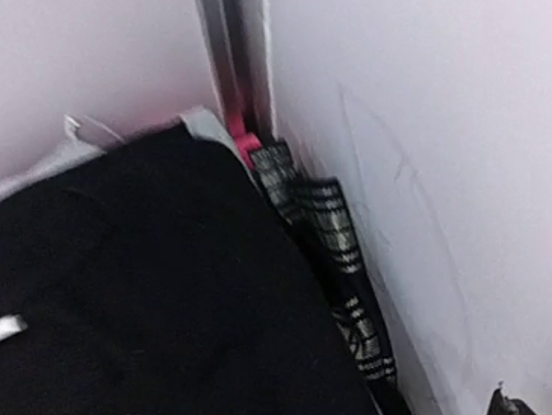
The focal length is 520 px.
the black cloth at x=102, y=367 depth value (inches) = 8
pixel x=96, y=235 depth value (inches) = 9
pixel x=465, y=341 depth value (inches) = 5
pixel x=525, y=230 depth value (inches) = 3
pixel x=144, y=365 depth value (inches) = 8
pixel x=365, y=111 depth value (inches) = 6
